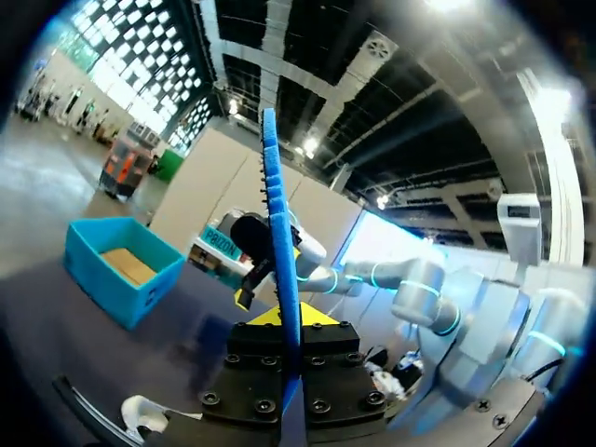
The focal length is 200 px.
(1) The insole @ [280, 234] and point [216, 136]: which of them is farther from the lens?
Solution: Point [216, 136]
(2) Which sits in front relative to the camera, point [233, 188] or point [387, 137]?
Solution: Point [233, 188]
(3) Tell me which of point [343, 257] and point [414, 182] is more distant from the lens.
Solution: Point [414, 182]
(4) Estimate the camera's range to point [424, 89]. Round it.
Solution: 8 ft
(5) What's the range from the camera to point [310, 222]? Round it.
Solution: 8 ft
